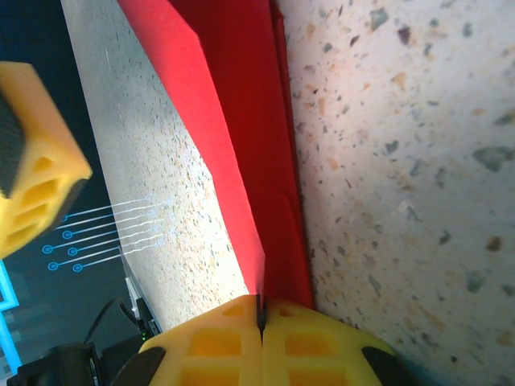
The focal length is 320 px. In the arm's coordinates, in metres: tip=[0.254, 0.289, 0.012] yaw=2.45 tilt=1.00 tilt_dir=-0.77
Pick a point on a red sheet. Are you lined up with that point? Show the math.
Red sheet: at (215, 51)
Going straight down, the gripper lands at: (284, 303)
Error right in the image ≈ -0.011 m
Error up in the image ≈ 0.071 m
Image right, in the arm's axes = (cos(yaw), sin(yaw)) = (cos(2.45), sin(2.45)) = (-0.770, 0.638)
Image up, in the arm's axes = (-sin(yaw), cos(yaw)) = (-0.638, -0.770)
Move = error right * image right + error up * image up = -0.011 * (-0.770, 0.638) + 0.071 * (-0.638, -0.770) = (-0.037, -0.062) m
New position = tip + move = (0.254, 0.289) + (-0.037, -0.062) = (0.217, 0.227) m
Distance to move = sqrt((-0.037)^2 + (-0.062)^2) = 0.072 m
Lined up (within 0.02 m)? 0.072 >= 0.02, so no
